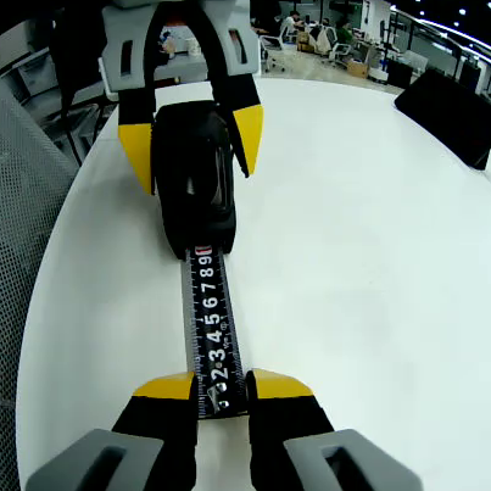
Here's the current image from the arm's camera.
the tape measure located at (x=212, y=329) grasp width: 1 inch
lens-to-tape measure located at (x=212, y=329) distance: 5 inches
